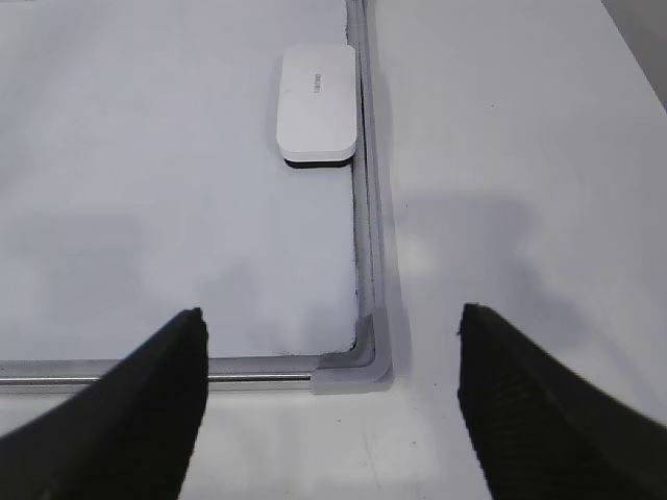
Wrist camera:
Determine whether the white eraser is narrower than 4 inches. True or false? true
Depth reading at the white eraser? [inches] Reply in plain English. 14.9 inches.
